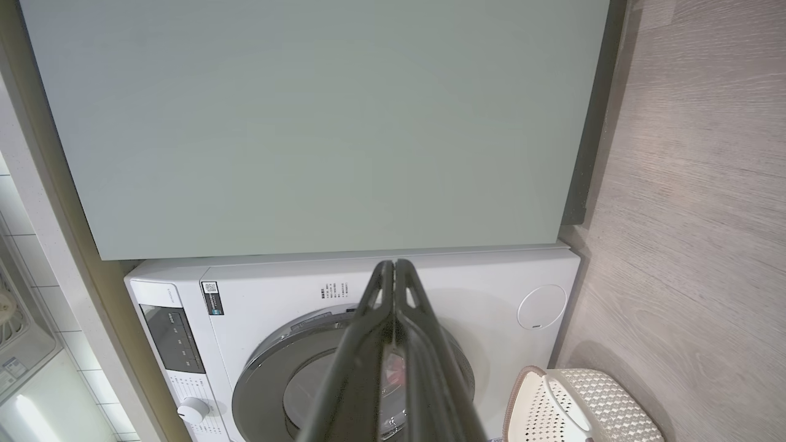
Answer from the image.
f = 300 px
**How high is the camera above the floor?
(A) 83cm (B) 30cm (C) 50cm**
C

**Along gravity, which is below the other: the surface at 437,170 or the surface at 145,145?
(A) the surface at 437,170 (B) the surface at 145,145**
A

